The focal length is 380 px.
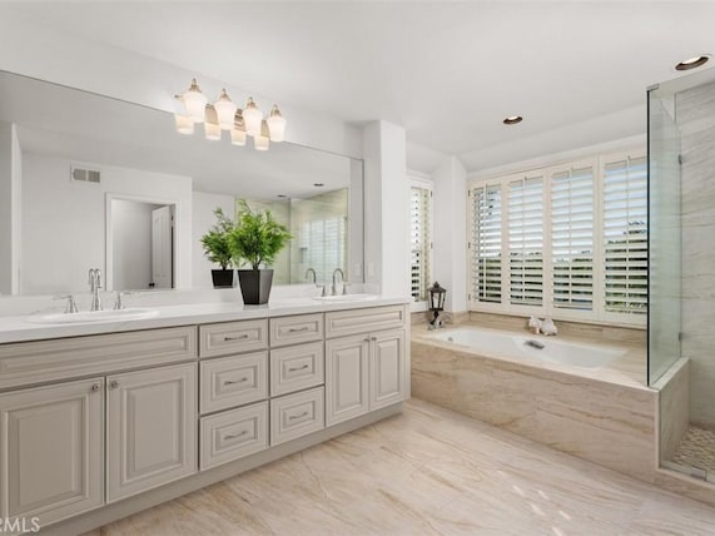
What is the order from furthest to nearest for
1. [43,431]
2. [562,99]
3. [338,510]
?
[562,99], [338,510], [43,431]

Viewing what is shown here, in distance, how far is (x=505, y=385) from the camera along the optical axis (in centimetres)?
260

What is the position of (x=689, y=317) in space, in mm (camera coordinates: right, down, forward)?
(2230, 333, 2584)

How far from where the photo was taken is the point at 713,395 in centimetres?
245

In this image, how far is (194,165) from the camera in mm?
2352

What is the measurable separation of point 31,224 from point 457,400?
2.84 metres

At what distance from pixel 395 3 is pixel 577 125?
216 centimetres

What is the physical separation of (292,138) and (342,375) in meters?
1.71

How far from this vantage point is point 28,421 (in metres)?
1.38

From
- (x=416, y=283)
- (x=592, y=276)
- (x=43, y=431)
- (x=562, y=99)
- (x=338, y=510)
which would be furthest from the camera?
(x=416, y=283)

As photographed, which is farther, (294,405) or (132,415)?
(294,405)

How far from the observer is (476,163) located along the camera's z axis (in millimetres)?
4028

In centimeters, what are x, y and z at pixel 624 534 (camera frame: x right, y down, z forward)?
(112, 112, 161)

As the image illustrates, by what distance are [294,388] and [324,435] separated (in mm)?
463

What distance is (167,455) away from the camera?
1.71 metres

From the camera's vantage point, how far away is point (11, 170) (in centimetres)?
176

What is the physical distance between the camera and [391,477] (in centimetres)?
202

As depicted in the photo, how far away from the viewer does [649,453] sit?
1.99 meters

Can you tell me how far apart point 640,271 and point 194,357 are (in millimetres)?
3299

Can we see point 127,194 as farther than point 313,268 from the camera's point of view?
No

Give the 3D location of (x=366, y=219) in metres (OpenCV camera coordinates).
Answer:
(0.07, -0.40, 3.14)

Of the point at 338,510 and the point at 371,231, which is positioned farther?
the point at 371,231

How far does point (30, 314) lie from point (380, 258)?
2.17 m
